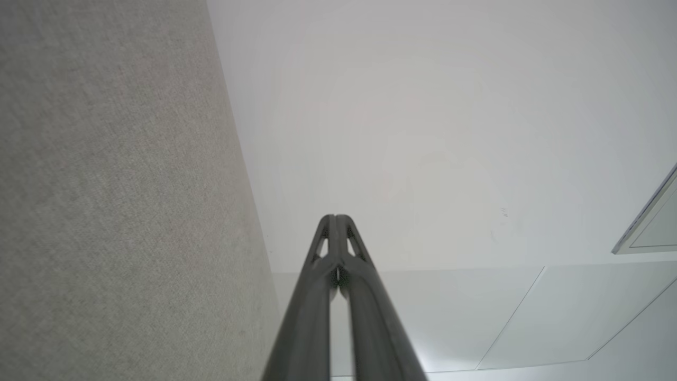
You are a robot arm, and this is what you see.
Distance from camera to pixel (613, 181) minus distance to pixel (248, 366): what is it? 17.7 cm.
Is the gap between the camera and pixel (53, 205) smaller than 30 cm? Yes
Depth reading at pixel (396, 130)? Estimated at 53.8 cm.
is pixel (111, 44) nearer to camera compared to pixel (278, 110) Yes
